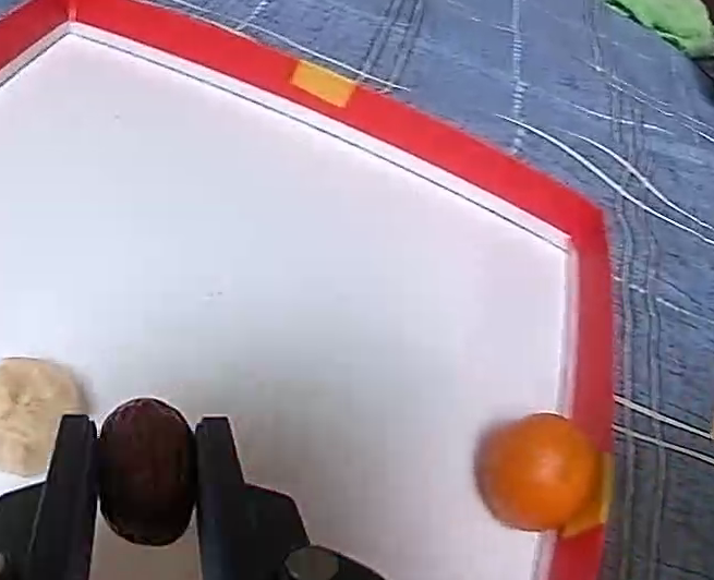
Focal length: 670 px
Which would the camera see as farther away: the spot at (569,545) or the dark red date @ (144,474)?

the spot at (569,545)

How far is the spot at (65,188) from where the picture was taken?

215 millimetres

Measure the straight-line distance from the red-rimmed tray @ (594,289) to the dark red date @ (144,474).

200 millimetres

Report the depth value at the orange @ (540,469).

179 millimetres

